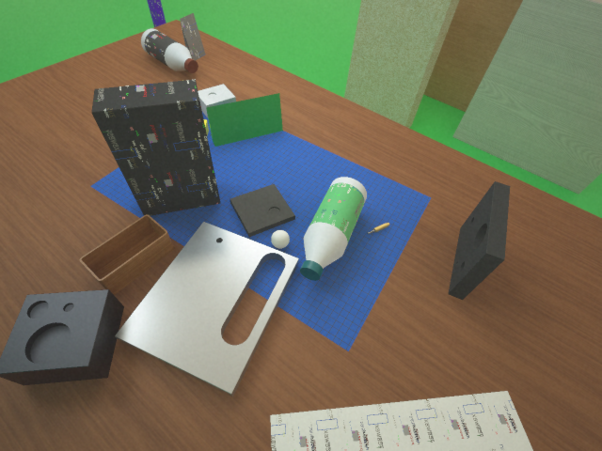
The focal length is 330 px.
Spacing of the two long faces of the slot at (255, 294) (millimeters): 38
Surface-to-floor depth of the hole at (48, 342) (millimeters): 10
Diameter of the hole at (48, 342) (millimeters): 46
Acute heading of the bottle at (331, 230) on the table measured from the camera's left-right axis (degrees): 67
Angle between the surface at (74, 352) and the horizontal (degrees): 0
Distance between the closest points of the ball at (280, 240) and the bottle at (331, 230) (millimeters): 24
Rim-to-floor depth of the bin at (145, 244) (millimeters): 40
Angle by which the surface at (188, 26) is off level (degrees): 80
